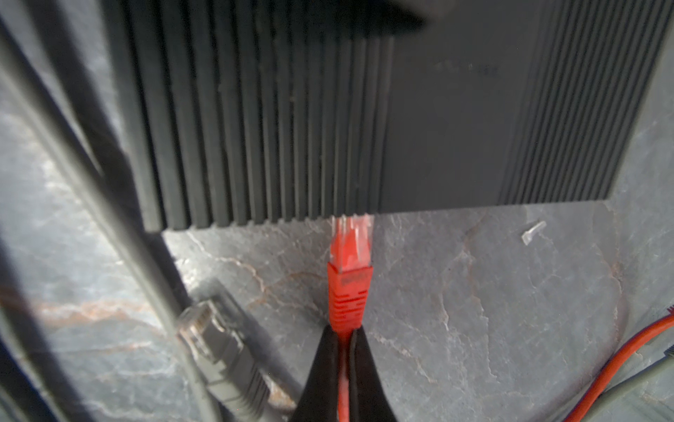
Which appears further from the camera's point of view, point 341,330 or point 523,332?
point 523,332

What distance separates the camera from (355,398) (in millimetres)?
61

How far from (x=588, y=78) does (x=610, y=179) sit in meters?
0.037

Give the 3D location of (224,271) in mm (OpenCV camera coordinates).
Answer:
(-40, 22, 81)

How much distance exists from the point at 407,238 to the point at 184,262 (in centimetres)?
8.1

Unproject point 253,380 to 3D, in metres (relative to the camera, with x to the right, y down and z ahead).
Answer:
(-0.031, 0.060, 0.085)

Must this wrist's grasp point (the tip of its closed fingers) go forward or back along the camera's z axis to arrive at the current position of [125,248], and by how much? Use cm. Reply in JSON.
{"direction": "back", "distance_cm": 2.6}

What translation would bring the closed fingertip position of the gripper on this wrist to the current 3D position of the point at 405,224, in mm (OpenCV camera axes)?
(27, -42, 2)

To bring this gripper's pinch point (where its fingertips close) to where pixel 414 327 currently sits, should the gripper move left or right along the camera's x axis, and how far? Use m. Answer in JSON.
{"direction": "right", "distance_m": 0.037}

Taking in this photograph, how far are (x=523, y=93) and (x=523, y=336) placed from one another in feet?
0.475

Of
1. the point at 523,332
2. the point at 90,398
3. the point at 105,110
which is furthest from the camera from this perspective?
the point at 523,332

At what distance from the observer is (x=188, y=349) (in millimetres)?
83

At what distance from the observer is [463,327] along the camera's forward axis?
12.5 cm

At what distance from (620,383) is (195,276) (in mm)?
334

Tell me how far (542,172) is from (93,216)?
0.131 m

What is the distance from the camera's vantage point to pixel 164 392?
0.088 m

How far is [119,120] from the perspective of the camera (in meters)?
0.062

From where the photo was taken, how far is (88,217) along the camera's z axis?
6.6 cm

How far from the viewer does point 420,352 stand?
121 mm

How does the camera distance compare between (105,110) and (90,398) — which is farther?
(90,398)

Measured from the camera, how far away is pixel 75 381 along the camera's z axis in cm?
7.8

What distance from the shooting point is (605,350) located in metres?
0.179

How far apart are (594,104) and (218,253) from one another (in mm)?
123

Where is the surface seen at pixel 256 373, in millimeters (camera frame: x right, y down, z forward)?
(-31, 60, 88)

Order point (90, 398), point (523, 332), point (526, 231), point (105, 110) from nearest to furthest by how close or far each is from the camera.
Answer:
point (105, 110), point (90, 398), point (526, 231), point (523, 332)

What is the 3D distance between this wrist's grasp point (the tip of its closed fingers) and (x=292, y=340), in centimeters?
1.9
